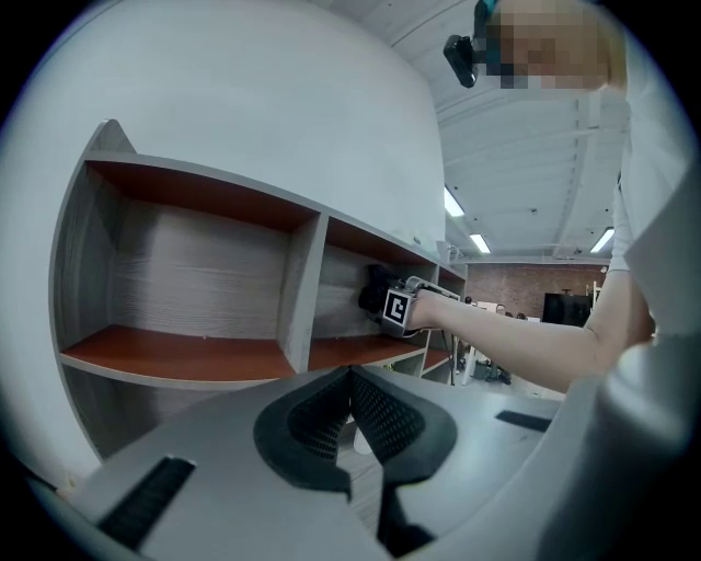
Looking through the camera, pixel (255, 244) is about 26.1 cm away.
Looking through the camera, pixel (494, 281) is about 401.1 cm away.
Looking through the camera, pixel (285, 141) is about 27.5 cm away.
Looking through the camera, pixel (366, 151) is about 40.5 cm away.
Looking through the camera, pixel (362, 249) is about 34.7 cm away.
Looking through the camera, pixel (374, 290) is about 37.7 cm away.
